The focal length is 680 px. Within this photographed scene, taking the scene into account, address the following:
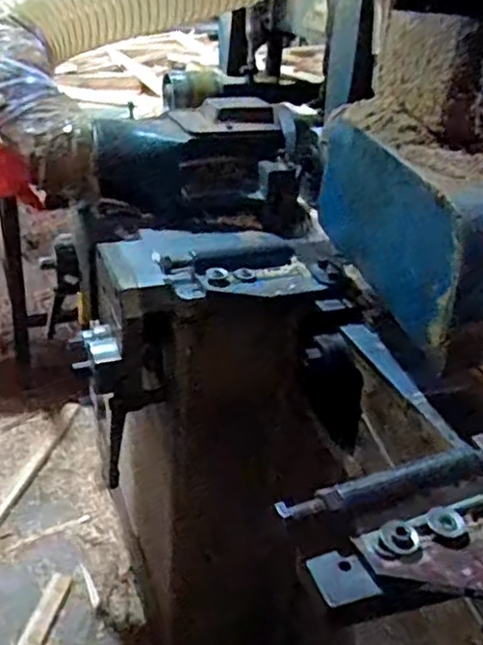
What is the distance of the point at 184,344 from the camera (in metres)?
0.86

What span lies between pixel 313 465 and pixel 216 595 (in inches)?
10.43

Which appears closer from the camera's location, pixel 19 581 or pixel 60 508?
pixel 19 581

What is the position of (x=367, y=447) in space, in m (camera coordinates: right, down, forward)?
(0.137, 0.136, 0.759)

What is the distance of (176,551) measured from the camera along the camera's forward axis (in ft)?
3.45

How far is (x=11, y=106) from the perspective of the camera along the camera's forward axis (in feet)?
2.99

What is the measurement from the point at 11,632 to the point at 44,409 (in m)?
0.65

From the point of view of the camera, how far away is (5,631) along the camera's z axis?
132.7 centimetres

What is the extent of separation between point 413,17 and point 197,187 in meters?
0.40

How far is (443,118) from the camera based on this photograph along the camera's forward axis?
25.21 inches

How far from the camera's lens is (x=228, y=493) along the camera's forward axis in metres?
0.99

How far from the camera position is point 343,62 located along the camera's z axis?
41.20 inches

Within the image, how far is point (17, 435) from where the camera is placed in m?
1.76

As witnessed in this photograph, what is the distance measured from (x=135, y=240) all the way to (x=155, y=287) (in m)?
0.14

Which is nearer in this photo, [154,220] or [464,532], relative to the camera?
[464,532]

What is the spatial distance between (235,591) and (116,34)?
0.89 m

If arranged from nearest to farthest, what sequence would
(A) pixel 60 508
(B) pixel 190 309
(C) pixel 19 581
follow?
(B) pixel 190 309 < (C) pixel 19 581 < (A) pixel 60 508

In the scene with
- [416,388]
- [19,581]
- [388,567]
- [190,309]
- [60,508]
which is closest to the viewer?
[388,567]

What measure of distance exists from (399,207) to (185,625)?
2.542 feet

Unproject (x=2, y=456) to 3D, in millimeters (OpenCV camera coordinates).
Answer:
(-585, 327, 1675)

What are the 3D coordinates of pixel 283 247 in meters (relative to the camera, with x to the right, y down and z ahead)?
(0.055, -0.098, 0.893)

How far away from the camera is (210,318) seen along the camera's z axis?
836 mm

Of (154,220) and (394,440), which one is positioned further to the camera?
(154,220)
